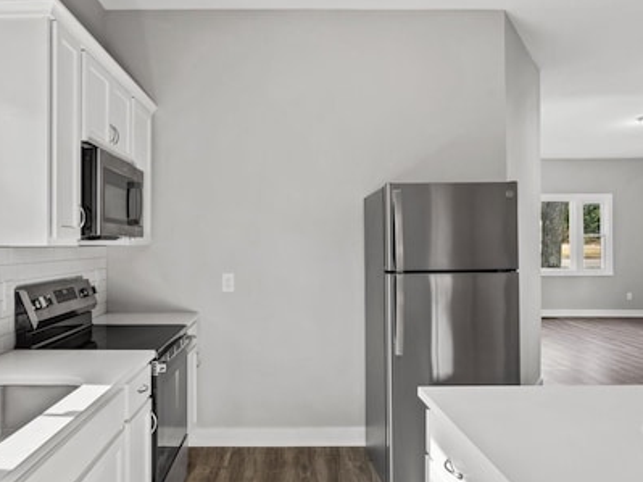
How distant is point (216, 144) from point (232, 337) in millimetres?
1248

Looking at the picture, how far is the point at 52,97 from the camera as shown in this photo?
6.57ft

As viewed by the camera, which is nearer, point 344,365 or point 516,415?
point 516,415

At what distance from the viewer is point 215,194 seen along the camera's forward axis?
139 inches

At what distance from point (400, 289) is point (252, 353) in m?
1.18

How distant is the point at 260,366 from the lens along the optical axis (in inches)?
139

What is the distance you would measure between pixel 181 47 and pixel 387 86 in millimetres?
1355

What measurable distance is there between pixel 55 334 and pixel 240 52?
6.84 ft

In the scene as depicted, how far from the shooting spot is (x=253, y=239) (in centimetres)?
354

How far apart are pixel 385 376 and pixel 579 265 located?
26.5ft

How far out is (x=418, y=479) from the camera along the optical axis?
290 cm

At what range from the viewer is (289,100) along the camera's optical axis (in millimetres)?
3553

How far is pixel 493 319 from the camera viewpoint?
9.62 ft

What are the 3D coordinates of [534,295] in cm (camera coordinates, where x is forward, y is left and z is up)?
(455, -170, -44)

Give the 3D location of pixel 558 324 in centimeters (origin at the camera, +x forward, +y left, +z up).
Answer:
(902, -373, -133)

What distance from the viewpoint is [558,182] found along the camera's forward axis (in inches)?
386

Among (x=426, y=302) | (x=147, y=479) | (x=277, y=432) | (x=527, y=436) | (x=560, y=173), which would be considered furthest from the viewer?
(x=560, y=173)

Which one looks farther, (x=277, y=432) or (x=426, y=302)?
(x=277, y=432)

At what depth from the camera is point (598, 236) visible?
9.88 m

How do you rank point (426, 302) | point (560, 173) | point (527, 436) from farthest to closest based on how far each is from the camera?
point (560, 173)
point (426, 302)
point (527, 436)

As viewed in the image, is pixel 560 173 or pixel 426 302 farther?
pixel 560 173

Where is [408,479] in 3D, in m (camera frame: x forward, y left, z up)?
(2.90, -0.45, -1.24)

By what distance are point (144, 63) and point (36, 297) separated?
5.95 ft
